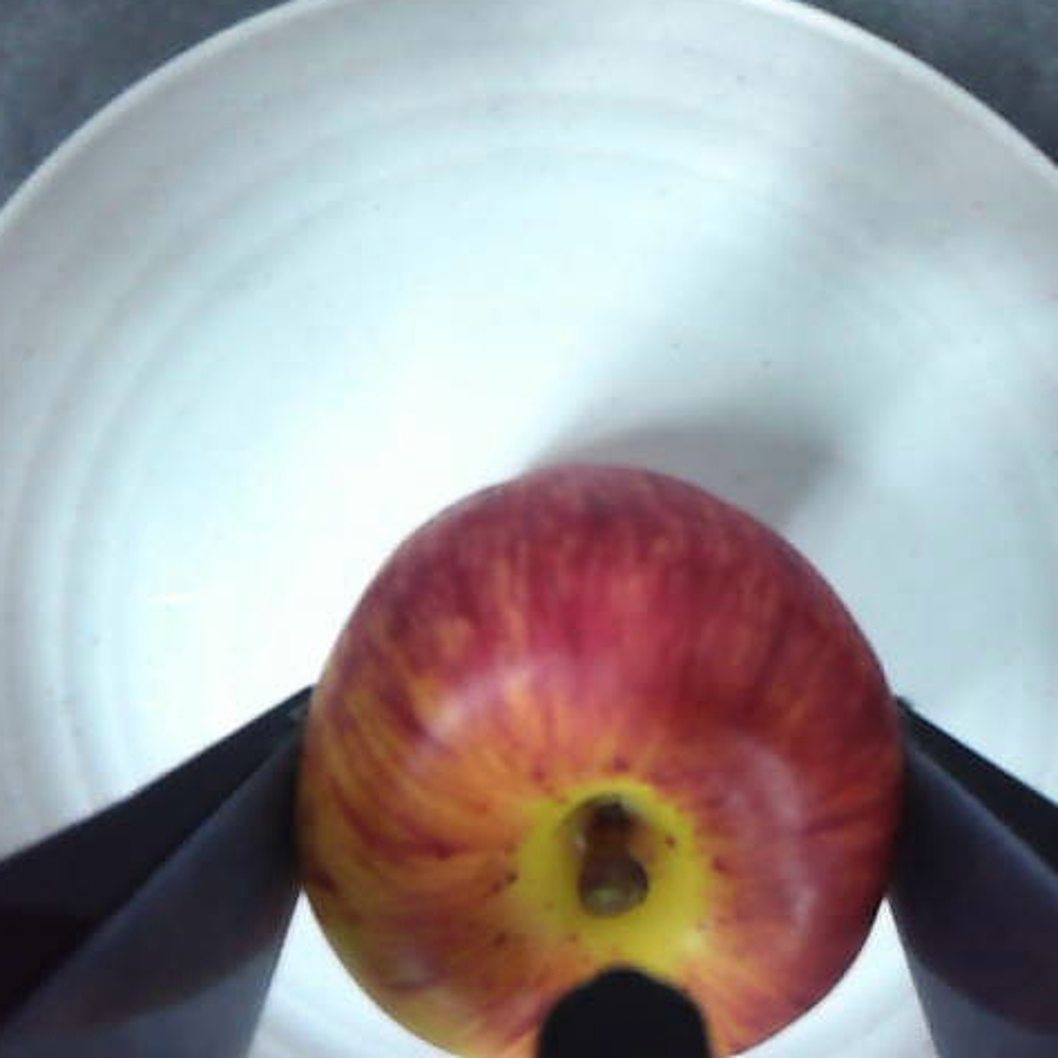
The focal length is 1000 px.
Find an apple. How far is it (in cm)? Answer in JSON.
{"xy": [606, 728], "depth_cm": 9.7}
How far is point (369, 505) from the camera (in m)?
0.168
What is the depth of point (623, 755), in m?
0.098
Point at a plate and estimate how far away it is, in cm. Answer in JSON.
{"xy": [402, 248], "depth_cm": 15.9}
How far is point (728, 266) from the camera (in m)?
0.160
